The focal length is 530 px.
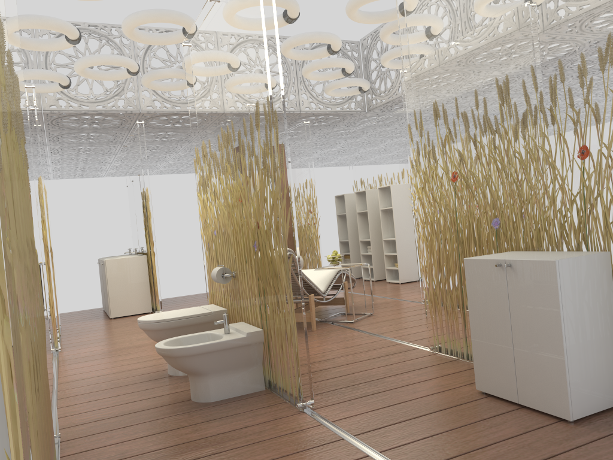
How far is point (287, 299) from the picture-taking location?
2845 mm

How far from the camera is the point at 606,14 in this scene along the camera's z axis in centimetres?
240

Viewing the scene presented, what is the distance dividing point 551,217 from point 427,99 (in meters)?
1.24

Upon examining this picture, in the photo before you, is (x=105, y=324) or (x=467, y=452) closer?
(x=467, y=452)

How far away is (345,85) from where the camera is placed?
789 cm

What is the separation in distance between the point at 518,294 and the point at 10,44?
2352mm

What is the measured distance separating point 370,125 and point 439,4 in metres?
5.44

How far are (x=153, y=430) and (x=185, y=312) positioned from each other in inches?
48.5

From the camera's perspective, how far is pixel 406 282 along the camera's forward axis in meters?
7.99

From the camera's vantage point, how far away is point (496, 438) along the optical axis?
2.27 meters

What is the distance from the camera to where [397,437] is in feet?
7.81

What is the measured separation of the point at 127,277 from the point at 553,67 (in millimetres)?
5989

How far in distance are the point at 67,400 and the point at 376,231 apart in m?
5.81

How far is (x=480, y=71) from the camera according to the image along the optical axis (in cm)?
312

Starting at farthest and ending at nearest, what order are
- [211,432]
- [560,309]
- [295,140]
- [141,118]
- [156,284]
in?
[295,140]
[141,118]
[156,284]
[211,432]
[560,309]

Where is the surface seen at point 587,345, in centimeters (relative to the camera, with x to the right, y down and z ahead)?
(126, 52, 239)

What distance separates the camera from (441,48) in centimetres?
341

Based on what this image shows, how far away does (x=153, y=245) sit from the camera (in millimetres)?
7178

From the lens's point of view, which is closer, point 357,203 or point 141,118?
point 141,118

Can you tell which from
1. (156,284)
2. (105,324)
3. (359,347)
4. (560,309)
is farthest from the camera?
(156,284)

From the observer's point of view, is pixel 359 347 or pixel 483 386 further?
pixel 359 347

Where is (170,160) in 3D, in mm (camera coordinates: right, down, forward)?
(-3138, -1600, 12286)

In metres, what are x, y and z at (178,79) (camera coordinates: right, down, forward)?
(-1.86, -2.17, 7.67)
